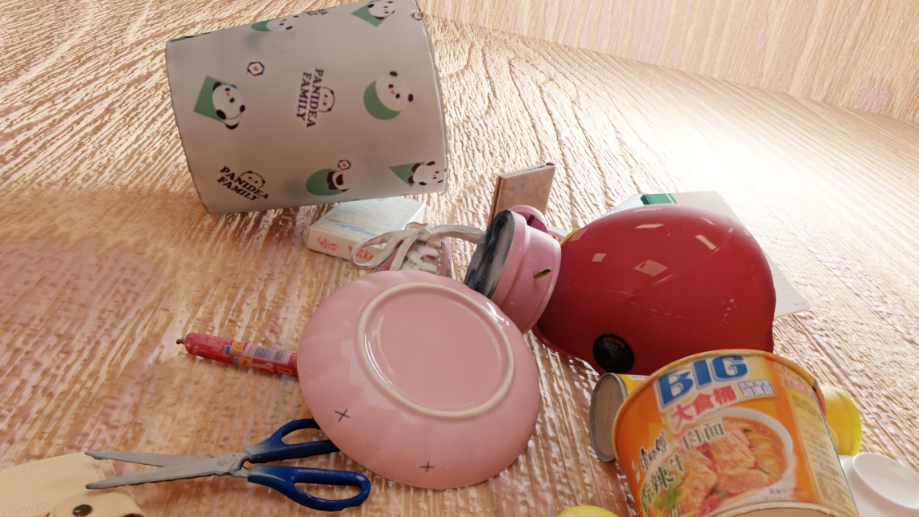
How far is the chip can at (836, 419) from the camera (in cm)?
59.7
